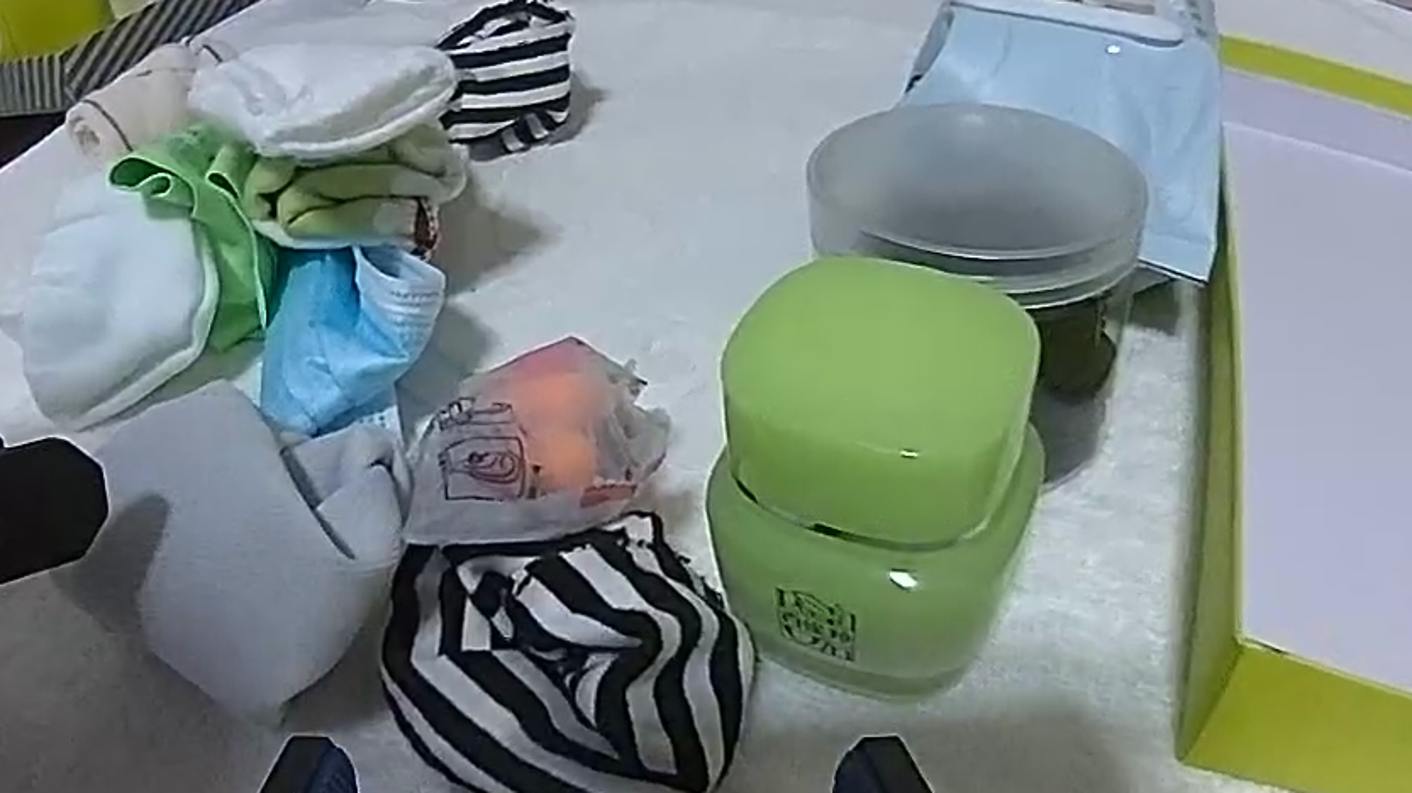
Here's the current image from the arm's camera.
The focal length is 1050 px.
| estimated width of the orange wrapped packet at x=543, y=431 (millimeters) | 47 |
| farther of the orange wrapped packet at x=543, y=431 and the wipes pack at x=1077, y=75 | wipes pack |
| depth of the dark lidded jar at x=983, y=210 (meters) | 0.178 |
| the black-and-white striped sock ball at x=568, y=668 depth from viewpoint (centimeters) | 15.9 |
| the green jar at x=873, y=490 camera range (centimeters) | 14.3 |
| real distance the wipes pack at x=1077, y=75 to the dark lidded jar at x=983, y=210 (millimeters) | 77 |
